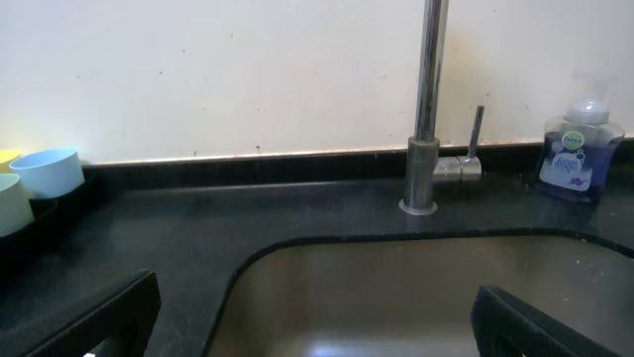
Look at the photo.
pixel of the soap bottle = column 581, row 149
